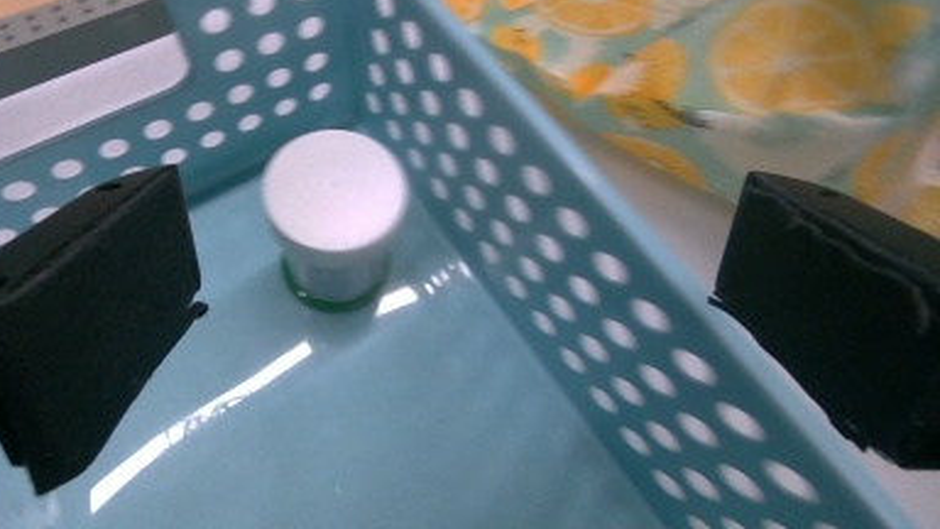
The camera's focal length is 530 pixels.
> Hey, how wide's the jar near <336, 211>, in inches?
1.5
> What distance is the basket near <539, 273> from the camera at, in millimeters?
164
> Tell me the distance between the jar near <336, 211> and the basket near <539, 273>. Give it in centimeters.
6.4
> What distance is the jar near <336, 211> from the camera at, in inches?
5.9
